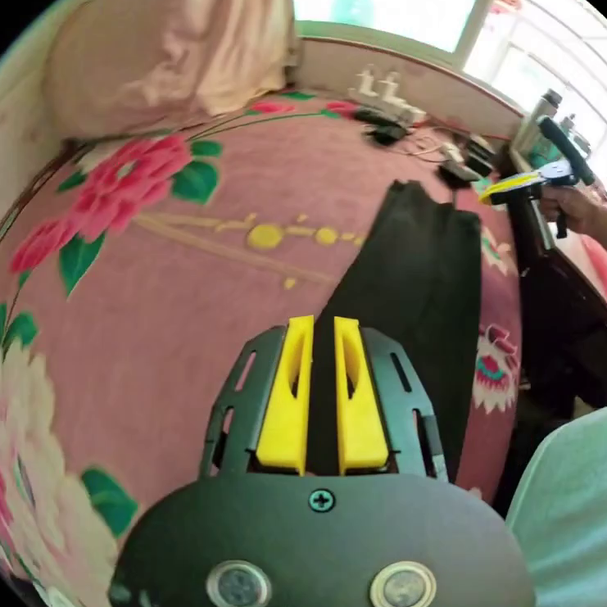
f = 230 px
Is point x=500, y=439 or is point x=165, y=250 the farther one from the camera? Point x=165, y=250
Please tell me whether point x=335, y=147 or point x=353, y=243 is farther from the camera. Point x=335, y=147
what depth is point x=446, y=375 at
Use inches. 8.9 inches
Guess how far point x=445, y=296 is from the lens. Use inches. 10.8 inches
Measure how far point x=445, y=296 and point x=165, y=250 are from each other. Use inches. 15.5 inches
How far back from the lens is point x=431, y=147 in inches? 18.7 inches
